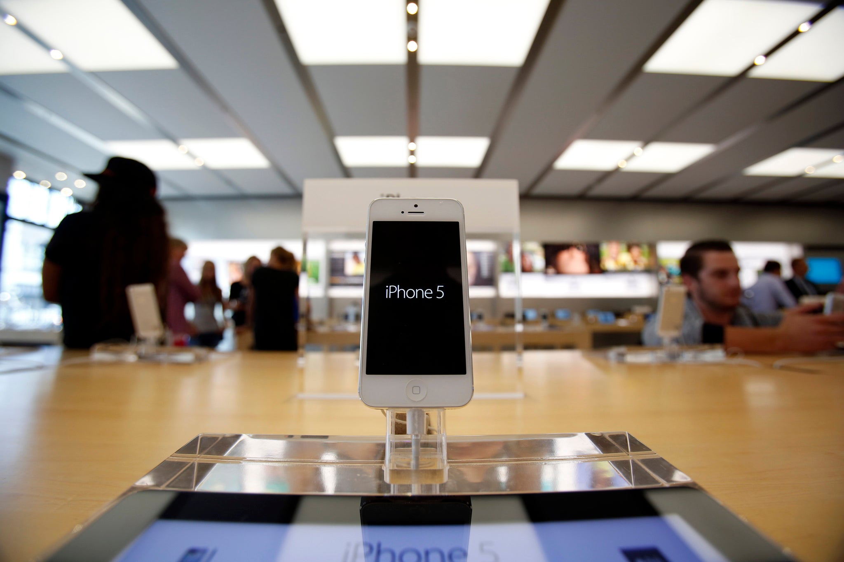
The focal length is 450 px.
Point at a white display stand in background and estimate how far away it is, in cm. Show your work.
Location: (354, 208)
Endpoints: (303, 206), (519, 239)
Span in pixels = sqrt((519 - 303)^2 + (239 - 206)^2) = 219 px
Actual span ≈ 23.7 cm
Depth = focal length * actual span / span in pixels = 450 * 23.7 / 219 = 48.7 cm
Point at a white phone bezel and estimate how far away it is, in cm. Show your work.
Location: (398, 383)
Endpoints: (415, 199), (415, 406)
Span in pixels = 406 - 199 = 207 px
Actual span ≈ 11.8 cm
Depth = focal length * actual span / span in pixels = 450 * 11.8 / 207 = 25.7 cm
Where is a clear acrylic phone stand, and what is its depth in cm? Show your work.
Location: (415, 446)
Endpoints: (415, 483), (416, 408)
Span in pixels = sqrt((416 - 415)^2 + (483 - 408)^2) = 75 px
Actual span ≈ 4.3 cm
Depth = focal length * actual span / span in pixels = 450 * 4.3 / 75 = 25.8 cm
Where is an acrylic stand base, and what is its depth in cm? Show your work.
Location: (368, 465)
Endpoints: (127, 490), (689, 478)
Span in pixels = sqrt((689 - 127)^2 + (490 - 478)^2) = 562 px
Actual span ≈ 30.5 cm
Depth = focal length * actual span / span in pixels = 450 * 30.5 / 562 = 24.4 cm
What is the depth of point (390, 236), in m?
0.276
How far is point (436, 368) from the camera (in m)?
0.257
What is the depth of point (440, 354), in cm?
25.9
